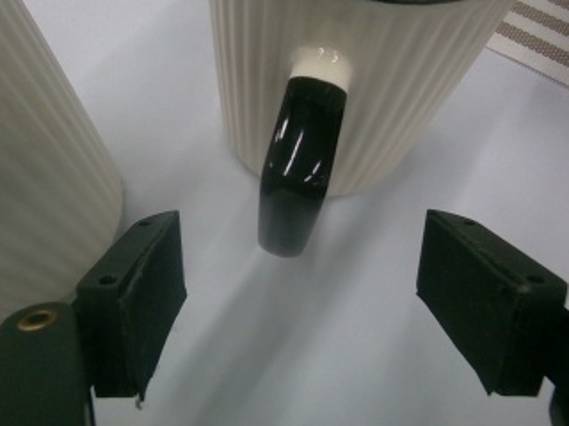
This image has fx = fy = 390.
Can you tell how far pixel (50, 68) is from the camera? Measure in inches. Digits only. 3.7
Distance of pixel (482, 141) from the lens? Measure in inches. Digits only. 7.4
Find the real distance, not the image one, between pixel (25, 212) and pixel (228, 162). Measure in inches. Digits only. 3.6
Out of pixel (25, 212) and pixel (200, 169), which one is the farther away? pixel (200, 169)
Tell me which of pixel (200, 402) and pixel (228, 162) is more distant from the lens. pixel (228, 162)
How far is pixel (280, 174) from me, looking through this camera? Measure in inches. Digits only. 3.3
